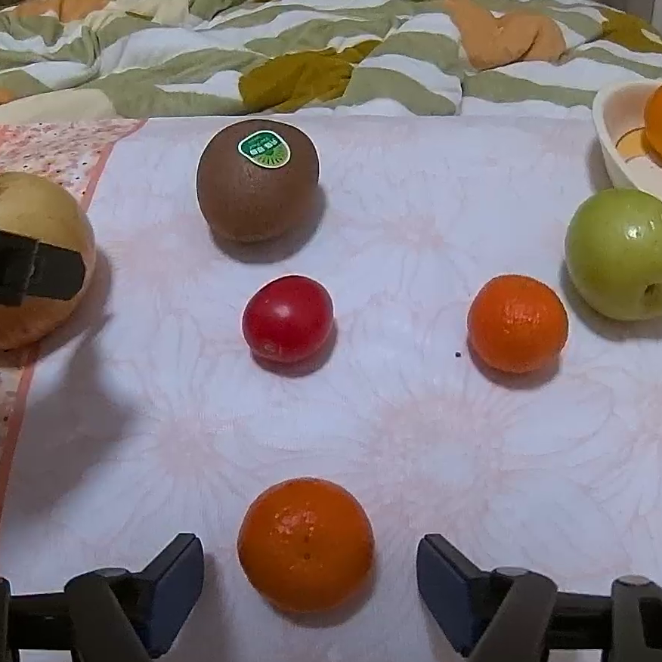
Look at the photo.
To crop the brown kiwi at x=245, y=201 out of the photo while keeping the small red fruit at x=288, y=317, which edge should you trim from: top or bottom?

Top

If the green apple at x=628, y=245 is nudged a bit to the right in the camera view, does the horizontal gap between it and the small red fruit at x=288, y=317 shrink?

No

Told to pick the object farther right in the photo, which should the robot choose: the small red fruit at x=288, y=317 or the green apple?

The green apple

